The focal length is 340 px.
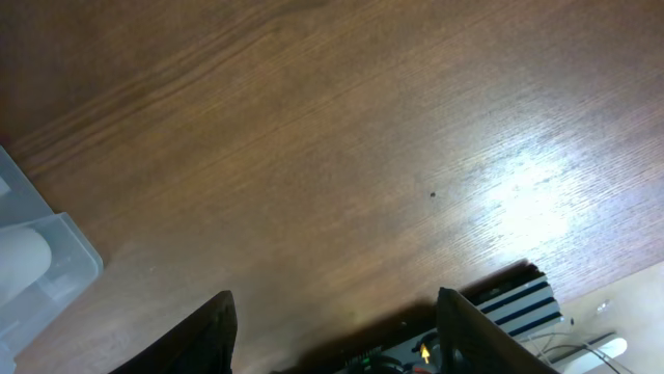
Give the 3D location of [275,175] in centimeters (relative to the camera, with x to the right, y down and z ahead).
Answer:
(-5.2, -1.0, 32.6)

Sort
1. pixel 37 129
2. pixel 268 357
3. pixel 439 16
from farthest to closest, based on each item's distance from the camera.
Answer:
pixel 268 357
pixel 37 129
pixel 439 16

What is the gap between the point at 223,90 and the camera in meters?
0.306

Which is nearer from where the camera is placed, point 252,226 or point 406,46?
point 406,46

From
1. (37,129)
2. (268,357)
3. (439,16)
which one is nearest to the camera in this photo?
(439,16)

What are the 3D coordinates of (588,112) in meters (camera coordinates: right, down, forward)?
(0.242, -0.068, 0.311)

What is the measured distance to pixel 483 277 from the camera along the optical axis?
354 millimetres

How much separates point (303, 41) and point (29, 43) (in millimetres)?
243

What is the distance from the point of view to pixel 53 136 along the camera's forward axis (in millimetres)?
316

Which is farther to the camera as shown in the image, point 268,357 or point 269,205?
point 268,357

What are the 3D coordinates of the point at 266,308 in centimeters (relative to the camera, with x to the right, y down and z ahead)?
(-6.8, 13.2, 36.2)

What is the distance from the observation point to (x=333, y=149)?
32.0cm

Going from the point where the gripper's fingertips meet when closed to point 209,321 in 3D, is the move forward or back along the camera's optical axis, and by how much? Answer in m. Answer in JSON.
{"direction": "back", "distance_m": 0.019}

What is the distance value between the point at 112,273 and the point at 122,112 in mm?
170

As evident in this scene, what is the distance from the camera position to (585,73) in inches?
11.89

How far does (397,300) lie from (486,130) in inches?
7.69

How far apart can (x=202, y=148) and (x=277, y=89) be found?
0.296 ft

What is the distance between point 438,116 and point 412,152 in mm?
40

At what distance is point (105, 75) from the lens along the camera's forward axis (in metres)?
0.303

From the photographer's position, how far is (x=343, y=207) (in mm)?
334

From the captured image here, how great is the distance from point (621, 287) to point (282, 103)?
404 mm

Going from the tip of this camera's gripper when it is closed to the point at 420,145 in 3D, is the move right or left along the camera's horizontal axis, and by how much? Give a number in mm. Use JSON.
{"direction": "right", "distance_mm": 87}

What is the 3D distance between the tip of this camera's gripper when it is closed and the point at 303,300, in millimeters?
281

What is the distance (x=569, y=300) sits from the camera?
1.185 ft

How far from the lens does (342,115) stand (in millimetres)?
312

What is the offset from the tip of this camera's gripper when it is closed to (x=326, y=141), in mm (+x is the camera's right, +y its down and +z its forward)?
(-2, -76, 223)

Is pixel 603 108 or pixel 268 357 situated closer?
pixel 603 108
